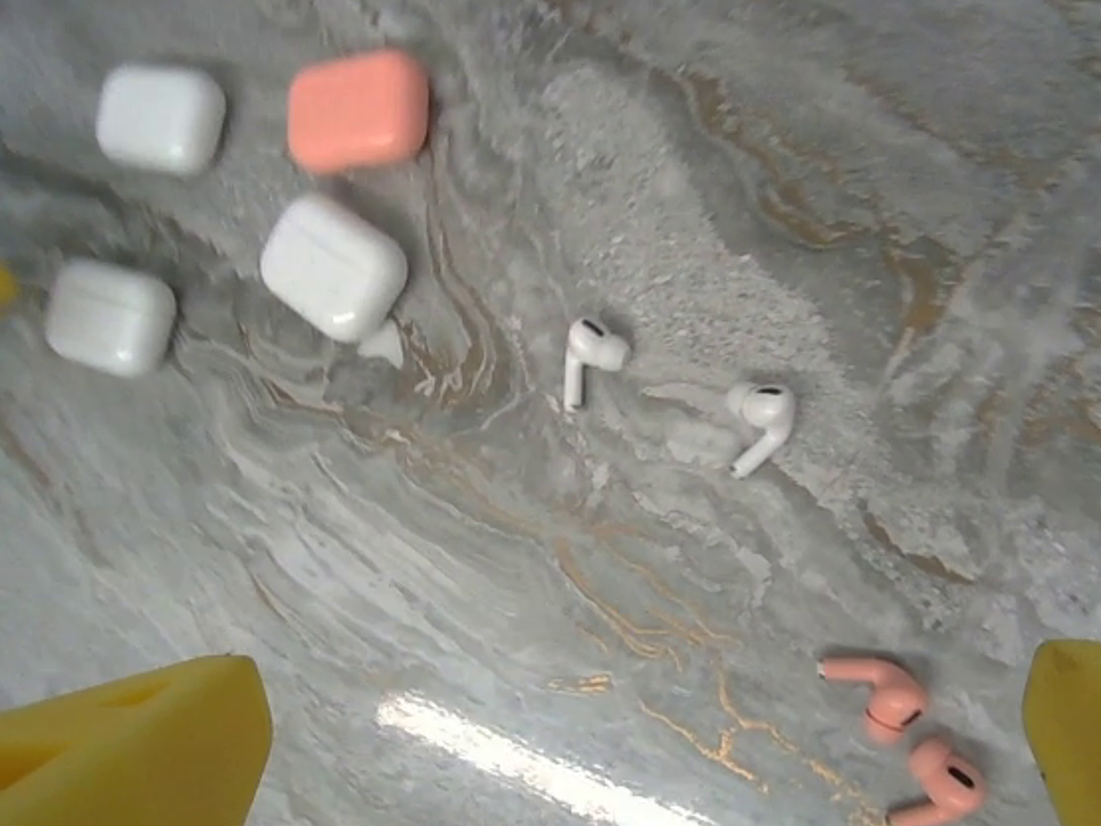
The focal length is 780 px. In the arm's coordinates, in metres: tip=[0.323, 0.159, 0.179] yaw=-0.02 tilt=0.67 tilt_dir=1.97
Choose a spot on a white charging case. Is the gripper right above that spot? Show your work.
White charging case: at (328, 263)
Where the gripper would land: (800, 578)
Offset right in the image ≈ -0.164 m
Offset up in the image ≈ 0.116 m
Image right, in the arm's axes = (cos(yaw), sin(yaw)) = (cos(-0.02), sin(-0.02)) = (1.000, -0.020)
Image up, in the arm's axes = (-sin(yaw), cos(yaw)) = (0.020, 1.000)
Move = offset right * image right + offset up * image up = -0.164 * (1.000, -0.020) + 0.116 * (0.020, 1.000) = (-0.162, 0.119) m
New position = tip + move = (0.323, 0.159) + (-0.162, 0.119) = (0.161, 0.278) m
Length of the move = sqrt((-0.162)^2 + 0.119^2) = 0.201 m
Lined up (within 0.02 m)? 0.201 >= 0.02, so no
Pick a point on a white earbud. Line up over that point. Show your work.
White earbud: at (602, 350)
Where the gripper would land: (800, 578)
Offset right in the image ≈ -0.061 m
Offset up in the image ≈ 0.076 m
Image right, in the arm's axes = (cos(yaw), sin(yaw)) = (cos(-0.02), sin(-0.02)) = (1.000, -0.020)
Image up, in the arm's axes = (-sin(yaw), cos(yaw)) = (0.020, 1.000)
Move = offset right * image right + offset up * image up = -0.061 * (1.000, -0.020) + 0.076 * (0.020, 1.000) = (-0.059, 0.077) m
New position = tip + move = (0.323, 0.159) + (-0.059, 0.077) = (0.264, 0.236) m
Length of the move = sqrt((-0.059)^2 + 0.077^2) = 0.097 m
Already lined up (within 0.02 m)? 0.097 >= 0.02, so no
